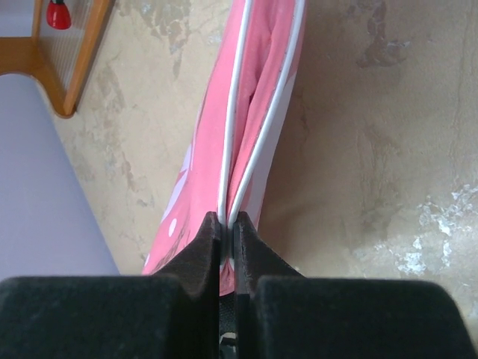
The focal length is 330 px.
[INFO] end effector approach distance the pink bag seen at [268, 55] (metres): 0.046
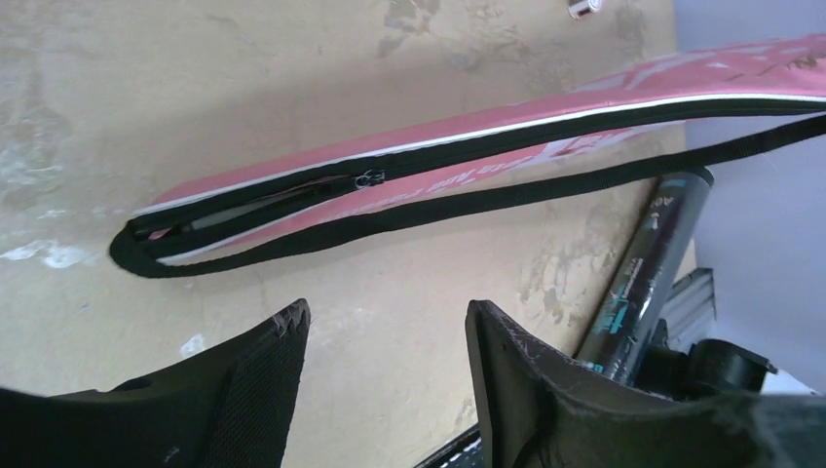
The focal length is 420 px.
[INFO] end effector approach distance the bag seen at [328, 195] (metres): 0.069
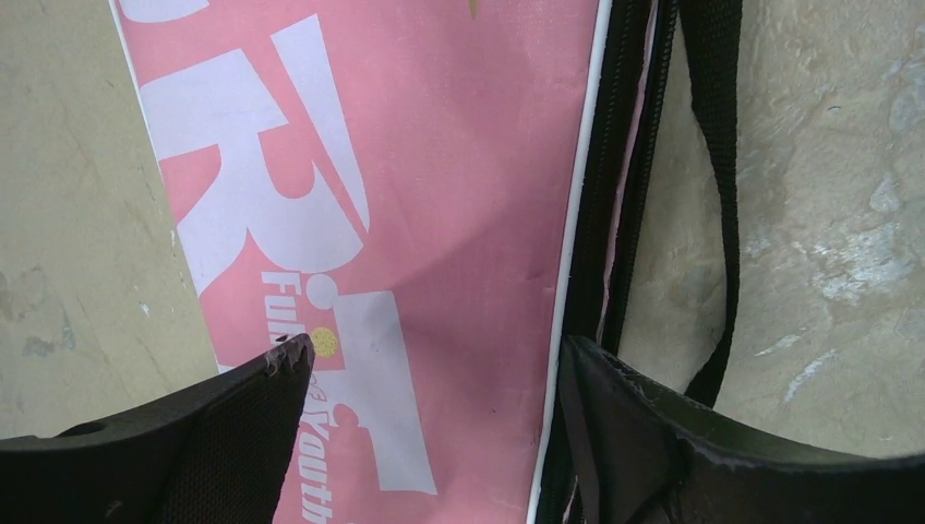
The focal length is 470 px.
[INFO] end effector approach distance the pink bag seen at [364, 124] (metres): 0.049
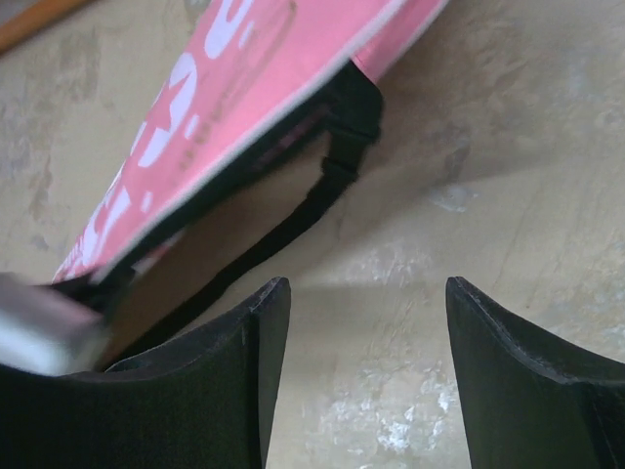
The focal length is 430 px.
[INFO] end effector approach distance the black strap (metres): 0.074
